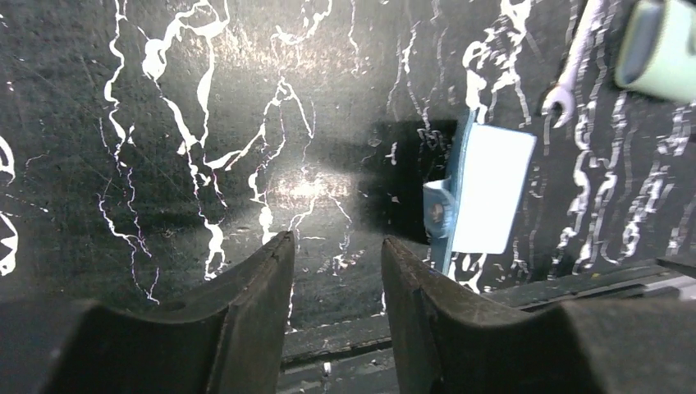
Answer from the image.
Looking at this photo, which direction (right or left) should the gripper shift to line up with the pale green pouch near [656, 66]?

right

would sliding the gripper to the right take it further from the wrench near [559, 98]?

no

